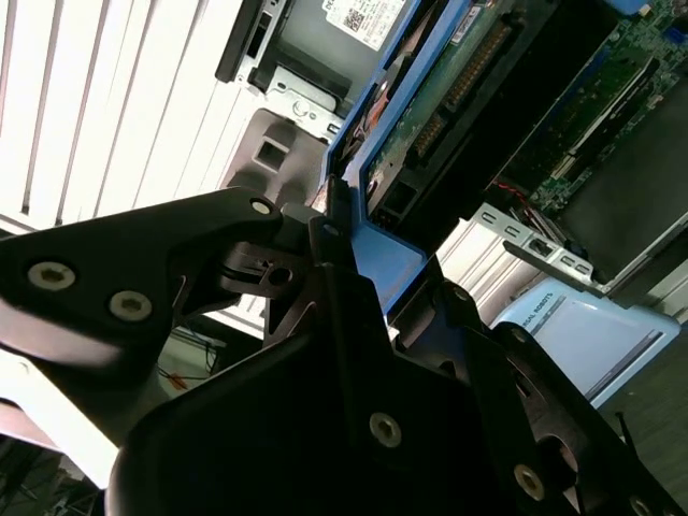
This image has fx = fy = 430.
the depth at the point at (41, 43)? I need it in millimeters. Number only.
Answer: 414
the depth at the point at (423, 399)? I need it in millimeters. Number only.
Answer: 81
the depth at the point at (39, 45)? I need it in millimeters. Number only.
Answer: 414
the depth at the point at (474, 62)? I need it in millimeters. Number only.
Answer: 113
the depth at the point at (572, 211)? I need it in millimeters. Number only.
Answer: 450
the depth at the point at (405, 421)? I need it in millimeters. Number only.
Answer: 69
